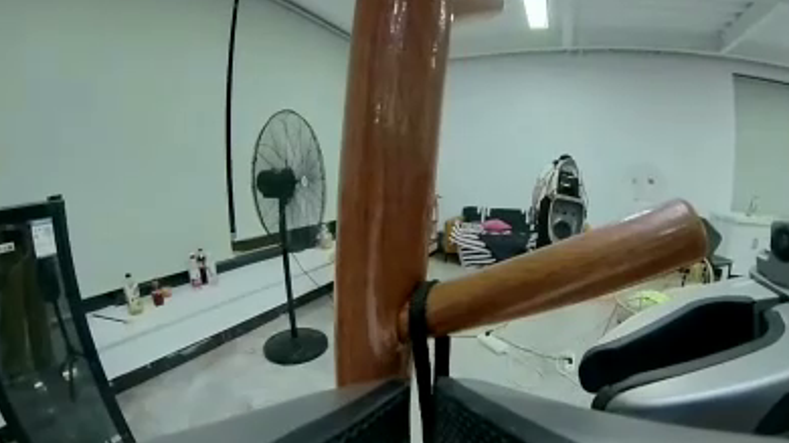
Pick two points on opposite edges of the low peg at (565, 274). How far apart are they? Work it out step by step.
True size ≈ 2.1 cm
Endpoints: (555, 243), (576, 305)
Size in the image = sqrt((576 - 555)^2 + (305 - 243)^2) = 65 px
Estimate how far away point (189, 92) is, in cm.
149.0
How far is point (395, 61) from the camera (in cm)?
9.1
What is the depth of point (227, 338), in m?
1.734
